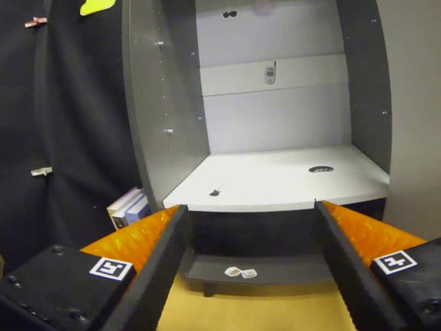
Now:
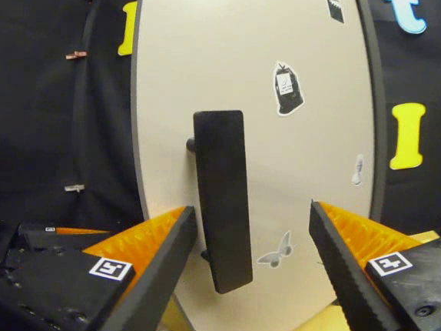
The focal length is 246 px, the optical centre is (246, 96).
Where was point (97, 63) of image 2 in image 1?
[58, 28]
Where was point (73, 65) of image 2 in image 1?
[33, 33]
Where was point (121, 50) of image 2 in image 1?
[83, 10]
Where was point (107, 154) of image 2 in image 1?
[73, 129]
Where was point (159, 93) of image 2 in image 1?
moved
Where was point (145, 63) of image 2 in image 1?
moved
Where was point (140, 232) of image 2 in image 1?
on the gripper
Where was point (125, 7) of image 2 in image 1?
out of view
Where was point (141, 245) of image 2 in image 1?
on the gripper
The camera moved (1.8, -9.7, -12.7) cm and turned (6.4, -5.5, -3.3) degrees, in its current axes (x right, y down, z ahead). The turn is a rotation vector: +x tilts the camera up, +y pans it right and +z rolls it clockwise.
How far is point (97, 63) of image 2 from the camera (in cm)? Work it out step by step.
Match in image 1: (58, 28)
Lens distortion: too large to triangulate
Depth by eye ≈ 101.3 cm
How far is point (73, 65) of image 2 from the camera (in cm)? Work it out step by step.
Match in image 1: (33, 33)
Lens distortion: too large to triangulate
Depth by eye ≈ 96.9 cm
